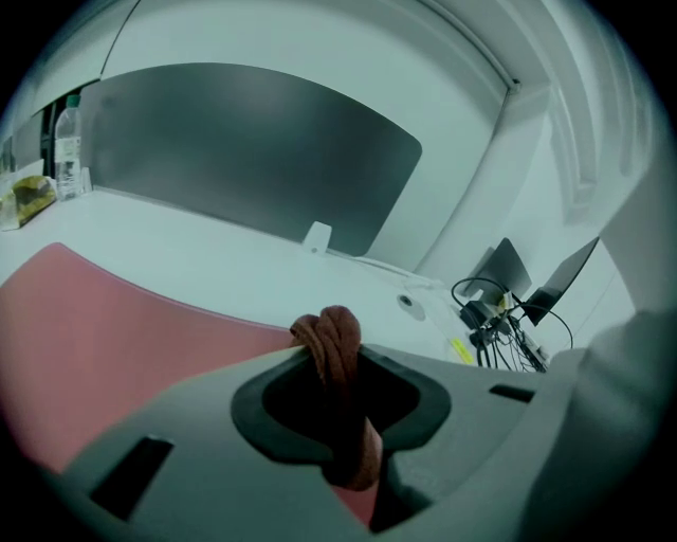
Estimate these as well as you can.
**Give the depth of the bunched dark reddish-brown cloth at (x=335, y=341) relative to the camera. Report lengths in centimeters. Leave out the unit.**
10

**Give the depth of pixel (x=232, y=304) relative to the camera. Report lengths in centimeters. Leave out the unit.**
14

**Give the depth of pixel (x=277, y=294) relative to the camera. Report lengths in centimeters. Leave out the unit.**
17

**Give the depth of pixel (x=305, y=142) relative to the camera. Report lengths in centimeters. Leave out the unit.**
19

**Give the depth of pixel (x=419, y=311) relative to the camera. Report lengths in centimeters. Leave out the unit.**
28

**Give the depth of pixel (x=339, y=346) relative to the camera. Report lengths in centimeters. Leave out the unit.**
10

